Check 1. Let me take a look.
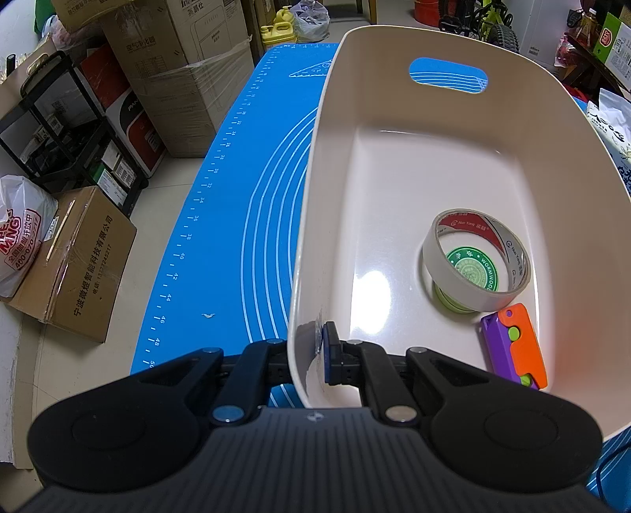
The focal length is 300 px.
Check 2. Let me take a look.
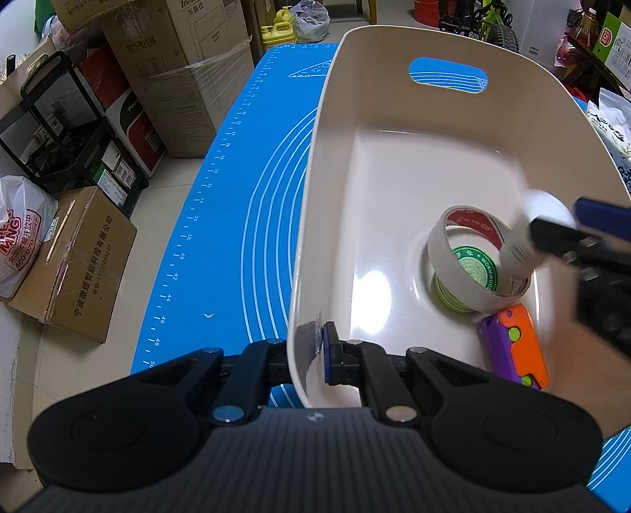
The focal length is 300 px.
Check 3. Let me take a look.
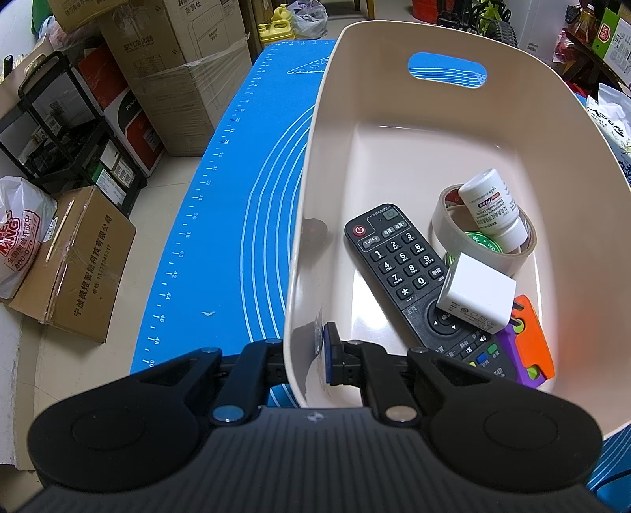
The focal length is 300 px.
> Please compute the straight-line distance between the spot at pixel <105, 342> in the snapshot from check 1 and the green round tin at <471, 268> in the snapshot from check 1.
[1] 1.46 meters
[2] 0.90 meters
[2] 0.90 meters
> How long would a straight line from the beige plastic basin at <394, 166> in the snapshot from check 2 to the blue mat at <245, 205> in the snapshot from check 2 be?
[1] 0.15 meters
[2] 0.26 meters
[1] 0.15 meters
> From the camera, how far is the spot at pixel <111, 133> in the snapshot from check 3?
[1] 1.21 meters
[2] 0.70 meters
[2] 0.70 meters
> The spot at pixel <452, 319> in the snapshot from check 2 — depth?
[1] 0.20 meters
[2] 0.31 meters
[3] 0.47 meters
[1] 0.20 meters
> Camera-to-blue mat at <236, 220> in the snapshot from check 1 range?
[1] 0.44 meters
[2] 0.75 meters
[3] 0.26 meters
[3] 0.26 meters
